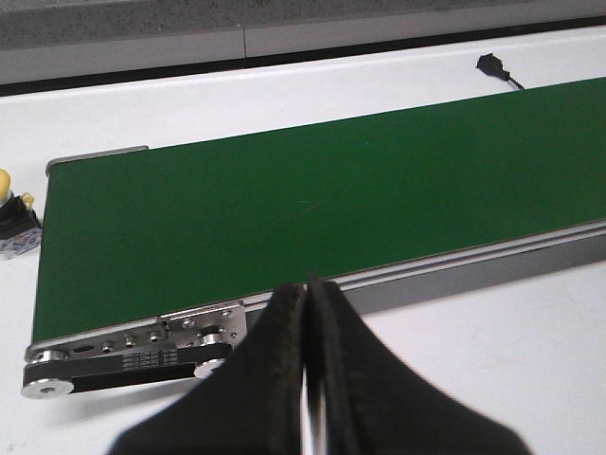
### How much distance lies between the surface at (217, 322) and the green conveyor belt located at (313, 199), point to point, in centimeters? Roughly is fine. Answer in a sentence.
The straight-line distance between the surface at (217, 322) and the green conveyor belt located at (313, 199) is 11 centimetres.

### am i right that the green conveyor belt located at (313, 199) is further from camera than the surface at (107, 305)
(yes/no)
yes

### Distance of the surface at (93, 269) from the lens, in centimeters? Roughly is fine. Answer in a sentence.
The surface at (93, 269) appears at a camera distance of 31 centimetres.

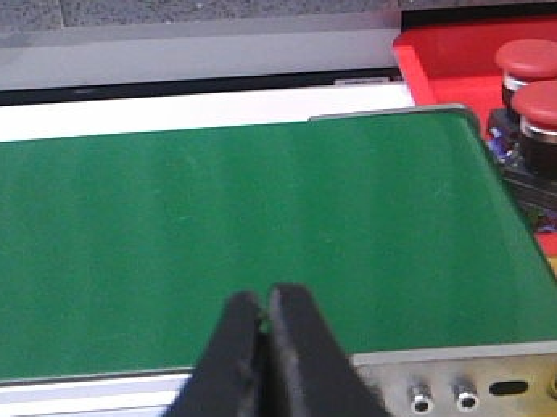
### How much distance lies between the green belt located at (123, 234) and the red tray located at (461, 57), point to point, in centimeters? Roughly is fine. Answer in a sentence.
The straight-line distance between the green belt located at (123, 234) and the red tray located at (461, 57) is 32 centimetres.

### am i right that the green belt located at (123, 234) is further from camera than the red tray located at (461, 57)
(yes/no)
no

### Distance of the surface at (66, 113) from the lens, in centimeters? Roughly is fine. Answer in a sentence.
The surface at (66, 113) appears at a camera distance of 54 centimetres.

